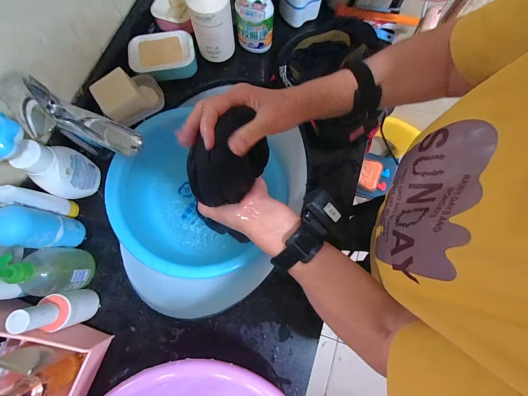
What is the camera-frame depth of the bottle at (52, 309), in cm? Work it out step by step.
Opposite edges: (5, 328), (98, 297)
Actual span across the view ≈ 14.4 cm
Span in pixels = √((98 − 5)² + (328 − 297)²) = 98 px
Focal length ≈ 240 px
Distance from the camera = focal length × actual span ÷ span in pixels = 240 × 14.4 ÷ 98 = 35.3 cm
